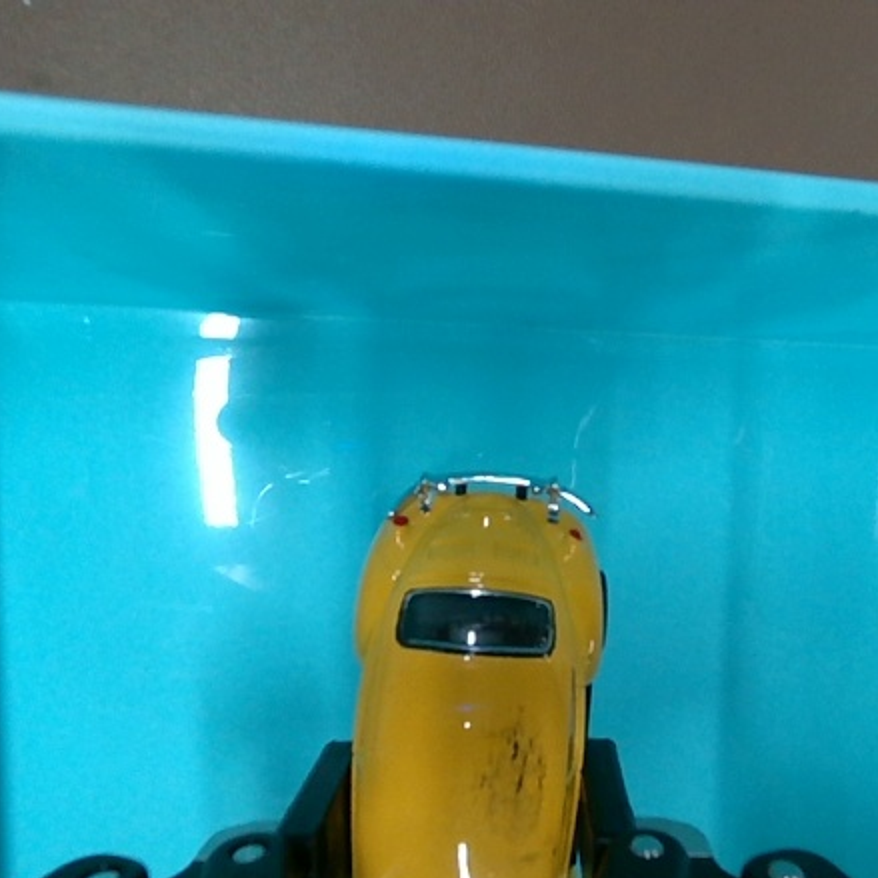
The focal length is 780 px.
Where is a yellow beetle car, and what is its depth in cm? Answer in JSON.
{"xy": [483, 585], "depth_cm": 14.3}
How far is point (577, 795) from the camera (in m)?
0.137
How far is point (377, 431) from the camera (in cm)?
18.2
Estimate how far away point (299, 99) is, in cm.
18.2
